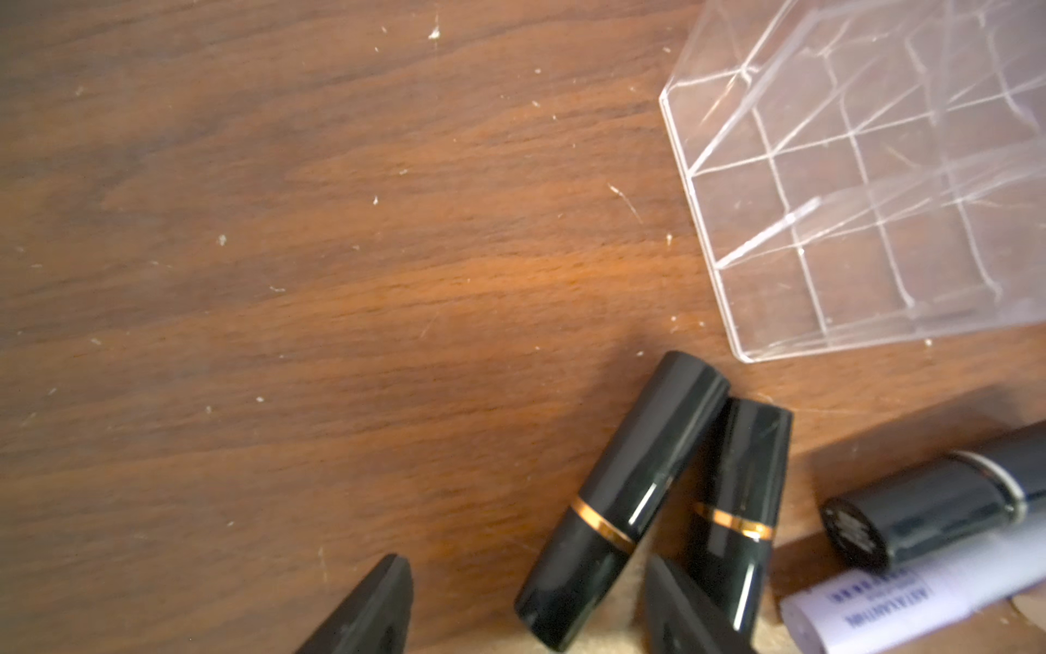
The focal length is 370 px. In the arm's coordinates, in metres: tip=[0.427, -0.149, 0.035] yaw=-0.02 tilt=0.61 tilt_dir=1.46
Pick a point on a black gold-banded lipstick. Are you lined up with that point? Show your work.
Black gold-banded lipstick: pixel (604, 523)
Going straight down, the gripper lands at: (520, 542)
Error right in the picture ≈ 0.021 m
Error up in the picture ≈ 0.009 m
Picture right, in the arm's axes = (cos(yaw), sin(yaw)) = (cos(-0.02), sin(-0.02)) = (1.000, -0.020)
Picture up, in the arm's axes = (-sin(yaw), cos(yaw)) = (0.020, 1.000)
Move = error right · picture right + error up · picture up = 0.021 · (1.000, -0.020) + 0.009 · (0.020, 1.000) = (0.021, 0.009) m
New position = tip + move = (0.427, -0.149) + (0.021, 0.009) = (0.448, -0.140) m
Length of the move = √(0.021² + 0.009²) = 0.023 m
Lined up (within 0.02 m)? 0.023 ≥ 0.02, so no
